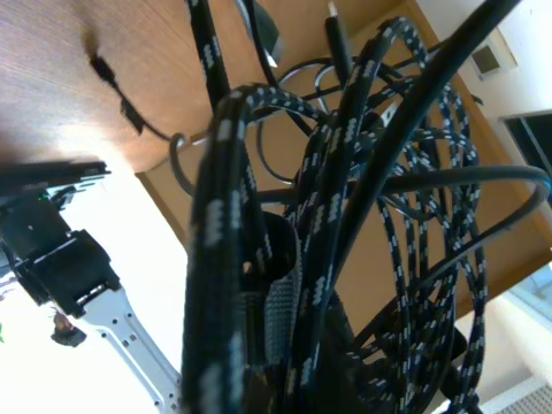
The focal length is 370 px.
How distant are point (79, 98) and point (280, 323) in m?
0.369

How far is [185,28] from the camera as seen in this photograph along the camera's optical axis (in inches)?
14.51

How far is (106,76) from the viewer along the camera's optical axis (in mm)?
360

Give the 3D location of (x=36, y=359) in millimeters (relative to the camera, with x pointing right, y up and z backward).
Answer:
(-1587, -1014, -2577)

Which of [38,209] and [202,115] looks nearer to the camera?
[38,209]

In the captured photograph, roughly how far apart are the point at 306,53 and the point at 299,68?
0.094 metres

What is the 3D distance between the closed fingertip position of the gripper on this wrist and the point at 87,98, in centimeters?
37.9

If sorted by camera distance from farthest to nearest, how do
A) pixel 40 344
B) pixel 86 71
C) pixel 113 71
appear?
pixel 40 344, pixel 113 71, pixel 86 71

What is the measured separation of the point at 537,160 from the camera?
2.985ft

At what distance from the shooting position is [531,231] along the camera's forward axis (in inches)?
38.25

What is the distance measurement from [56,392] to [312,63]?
276.7 cm

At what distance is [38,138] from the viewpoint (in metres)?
0.406

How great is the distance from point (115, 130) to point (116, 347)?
28.3 cm

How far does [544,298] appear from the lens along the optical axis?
4.618 feet

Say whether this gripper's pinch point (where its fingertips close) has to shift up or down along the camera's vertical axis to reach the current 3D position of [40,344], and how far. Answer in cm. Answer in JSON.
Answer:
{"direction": "down", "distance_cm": 87.8}

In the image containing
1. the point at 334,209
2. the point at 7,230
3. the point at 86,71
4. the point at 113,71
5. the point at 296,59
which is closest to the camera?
the point at 334,209

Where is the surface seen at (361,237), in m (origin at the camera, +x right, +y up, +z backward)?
(0.236, -0.083, -1.009)

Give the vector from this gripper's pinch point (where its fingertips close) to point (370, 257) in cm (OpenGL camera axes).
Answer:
(25.7, -10.4, -92.0)

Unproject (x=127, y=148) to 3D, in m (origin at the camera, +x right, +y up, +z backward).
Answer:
(-0.248, 0.097, -0.644)

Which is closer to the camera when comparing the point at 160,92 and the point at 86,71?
the point at 86,71

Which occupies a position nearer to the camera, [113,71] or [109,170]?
[113,71]

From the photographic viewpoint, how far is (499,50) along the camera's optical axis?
72.2 centimetres

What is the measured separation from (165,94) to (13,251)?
0.262m

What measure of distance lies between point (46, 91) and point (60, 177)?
22.4 cm

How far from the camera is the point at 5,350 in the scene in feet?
8.521

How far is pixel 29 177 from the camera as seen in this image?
465mm

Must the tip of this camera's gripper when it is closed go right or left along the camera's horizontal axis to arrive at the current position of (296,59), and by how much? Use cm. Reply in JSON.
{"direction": "right", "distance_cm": 3.9}
